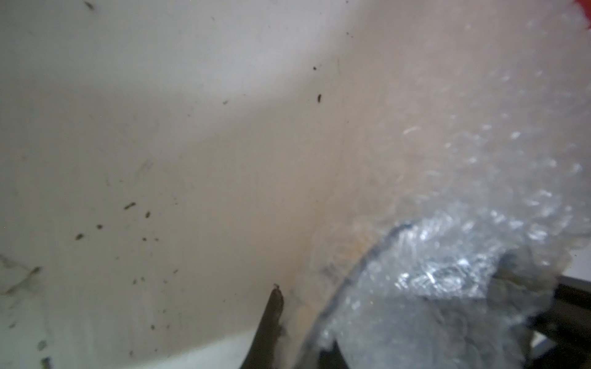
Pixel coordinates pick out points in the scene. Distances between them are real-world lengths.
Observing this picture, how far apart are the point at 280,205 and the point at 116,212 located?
0.06 m

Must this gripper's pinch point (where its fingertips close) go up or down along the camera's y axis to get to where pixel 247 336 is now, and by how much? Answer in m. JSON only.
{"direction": "down", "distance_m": 0.020}

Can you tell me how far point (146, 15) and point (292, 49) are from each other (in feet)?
0.17

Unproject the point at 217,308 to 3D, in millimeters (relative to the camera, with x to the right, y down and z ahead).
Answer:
(-35, 54, 94)

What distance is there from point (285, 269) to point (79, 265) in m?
0.08

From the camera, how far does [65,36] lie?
6.5 centimetres

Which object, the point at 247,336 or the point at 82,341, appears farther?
the point at 247,336

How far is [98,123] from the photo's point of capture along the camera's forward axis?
0.07m

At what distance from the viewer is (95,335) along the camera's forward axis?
0.08 meters

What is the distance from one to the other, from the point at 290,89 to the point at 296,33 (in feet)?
0.07

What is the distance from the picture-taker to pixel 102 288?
0.08 meters

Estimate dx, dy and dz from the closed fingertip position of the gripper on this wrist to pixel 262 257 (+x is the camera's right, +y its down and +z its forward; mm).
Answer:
(-15, -17, 3)

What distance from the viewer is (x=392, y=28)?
104 millimetres

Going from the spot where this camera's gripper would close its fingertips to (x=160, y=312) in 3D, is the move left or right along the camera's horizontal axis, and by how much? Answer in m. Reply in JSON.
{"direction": "left", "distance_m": 0.055}

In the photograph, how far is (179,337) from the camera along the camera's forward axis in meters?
0.09

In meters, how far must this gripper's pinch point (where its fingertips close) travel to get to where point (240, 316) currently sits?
0.03

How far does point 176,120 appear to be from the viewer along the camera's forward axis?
0.08 metres

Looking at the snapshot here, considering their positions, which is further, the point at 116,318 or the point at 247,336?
the point at 247,336

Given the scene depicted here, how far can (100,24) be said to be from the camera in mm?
67

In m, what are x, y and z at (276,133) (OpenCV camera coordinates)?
(-0.008, -0.021, 0.091)

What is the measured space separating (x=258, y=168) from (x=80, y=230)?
0.215 feet

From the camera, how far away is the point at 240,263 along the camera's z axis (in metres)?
0.10

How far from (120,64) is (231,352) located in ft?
0.40

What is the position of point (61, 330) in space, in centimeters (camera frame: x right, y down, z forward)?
(-8.4, 5.0, 7.4)

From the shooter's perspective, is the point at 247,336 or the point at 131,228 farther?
the point at 247,336
